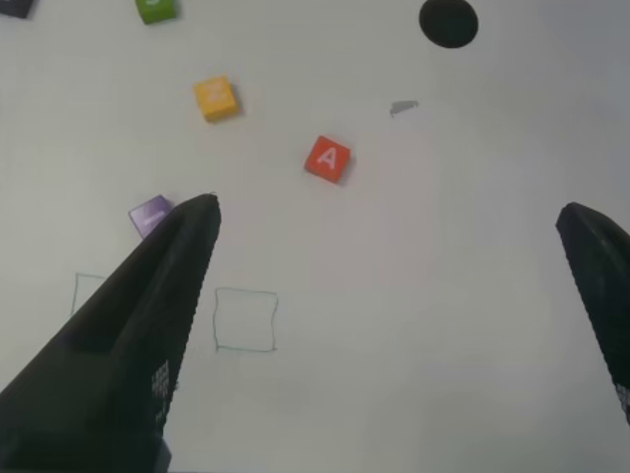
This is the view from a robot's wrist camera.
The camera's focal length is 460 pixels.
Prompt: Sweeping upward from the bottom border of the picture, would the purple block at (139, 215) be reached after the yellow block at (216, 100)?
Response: no

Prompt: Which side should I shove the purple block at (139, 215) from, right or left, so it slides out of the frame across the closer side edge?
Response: right

